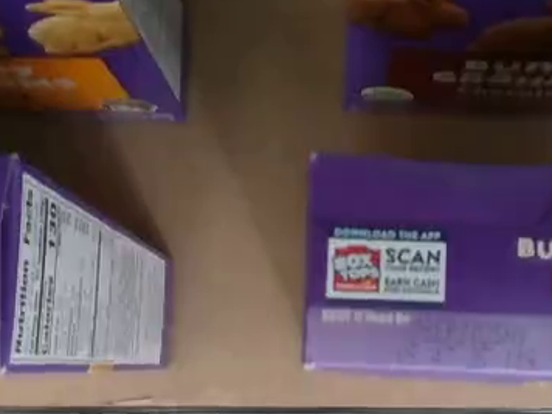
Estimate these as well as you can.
Point column 329, row 131 appears at a camera distance of 40.4 centimetres.
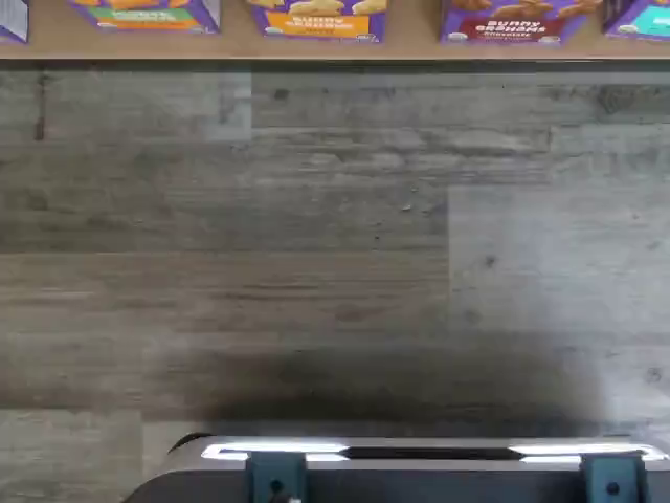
Point column 398, row 72 appears at a camera distance of 79.1 centimetres.
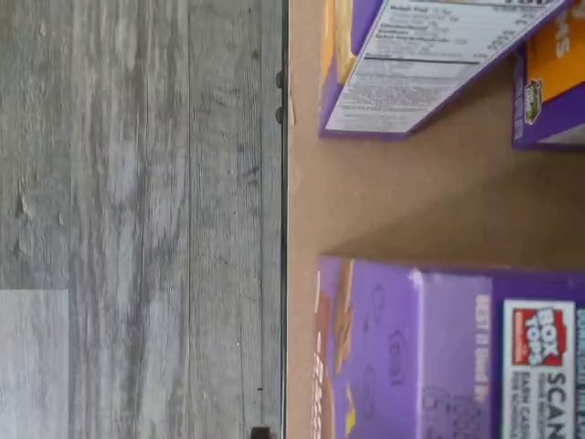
Point column 167, row 121 appears at a camera distance of 36.2 centimetres.
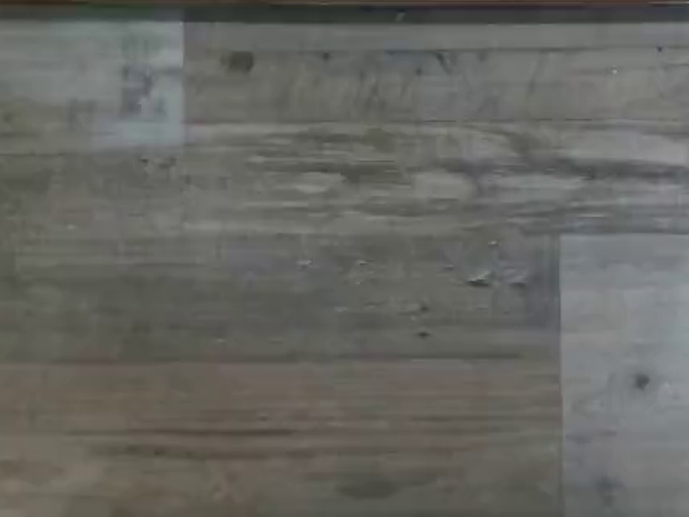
Point column 293, row 358 appears at a camera distance of 63.8 centimetres.
